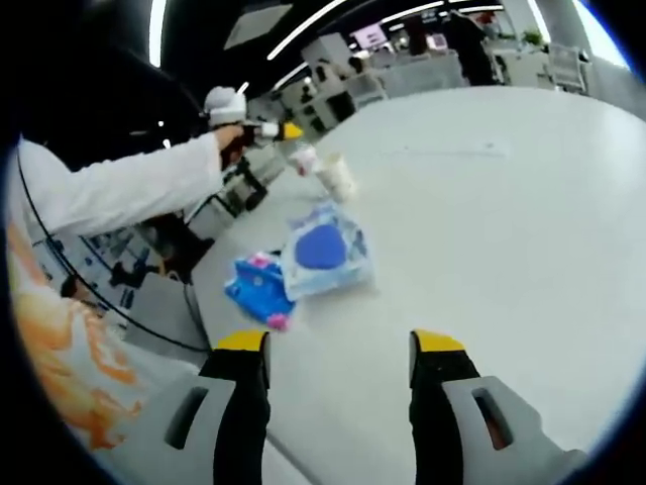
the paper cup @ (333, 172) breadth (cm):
5.4
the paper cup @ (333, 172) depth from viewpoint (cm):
37.9
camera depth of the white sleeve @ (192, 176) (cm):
26.4
